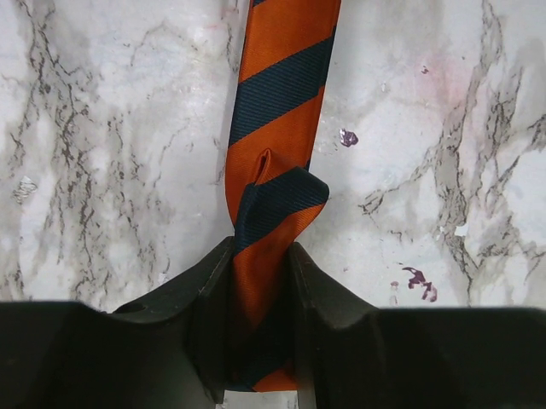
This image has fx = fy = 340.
the spot at <374, 40> ↔ the spot at <268, 192> distance (cm)	9.3
the spot at <113, 169> camera range (cm)	14.2
depth at the spot at <249, 110> (cm)	13.5
direct distance the spot at <113, 169>–the spot at <8, 181> (cm)	4.2
the spot at <268, 192> z distance from camera (cm)	12.0
d(the spot at <405, 144>, the spot at <249, 110>) (cm)	7.8
